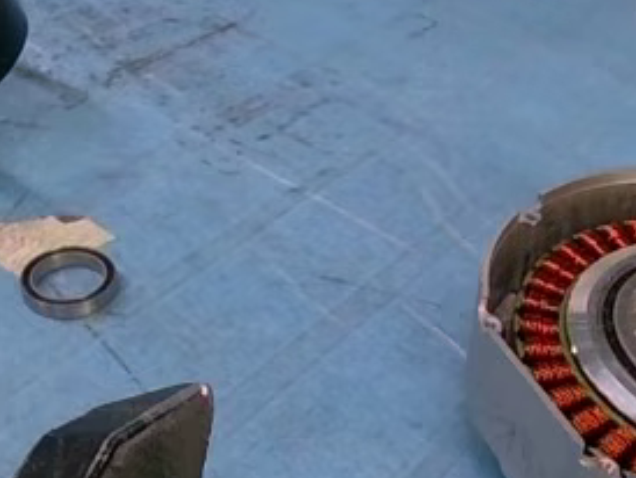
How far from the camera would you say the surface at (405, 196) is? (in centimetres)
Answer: Approximately 24.2 centimetres.
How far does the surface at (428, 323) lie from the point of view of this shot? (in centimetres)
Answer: Estimated at 20.4 centimetres.
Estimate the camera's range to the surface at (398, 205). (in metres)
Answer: It's 0.239 metres away.
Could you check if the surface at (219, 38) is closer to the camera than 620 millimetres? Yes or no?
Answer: Yes.
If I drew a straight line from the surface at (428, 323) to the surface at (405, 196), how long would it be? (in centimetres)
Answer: Around 4.8 centimetres, point to point.
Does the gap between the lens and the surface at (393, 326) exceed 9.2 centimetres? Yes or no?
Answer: Yes.
